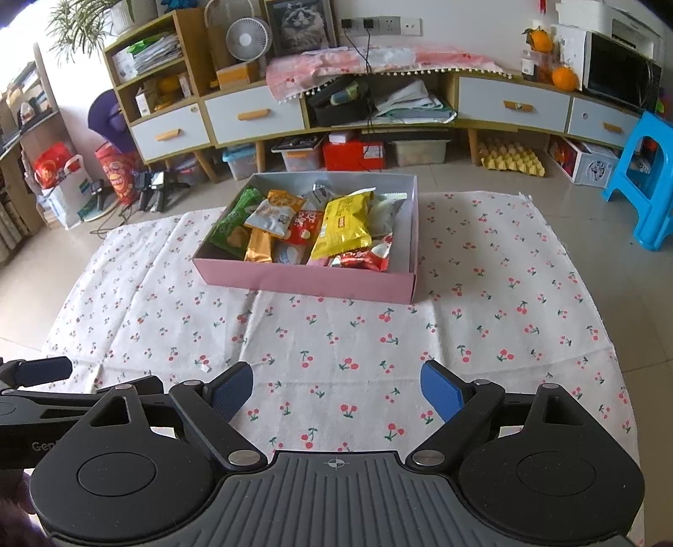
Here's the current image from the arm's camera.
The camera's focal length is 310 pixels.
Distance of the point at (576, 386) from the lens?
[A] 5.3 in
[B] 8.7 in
[B]
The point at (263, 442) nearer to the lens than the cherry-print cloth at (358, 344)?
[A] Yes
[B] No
[A]
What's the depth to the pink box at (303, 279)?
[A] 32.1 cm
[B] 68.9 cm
[A]
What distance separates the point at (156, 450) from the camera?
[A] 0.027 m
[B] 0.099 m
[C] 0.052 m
[C]
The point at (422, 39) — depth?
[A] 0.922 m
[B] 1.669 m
[A]
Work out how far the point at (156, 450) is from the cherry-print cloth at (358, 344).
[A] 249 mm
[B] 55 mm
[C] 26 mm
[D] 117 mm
[A]
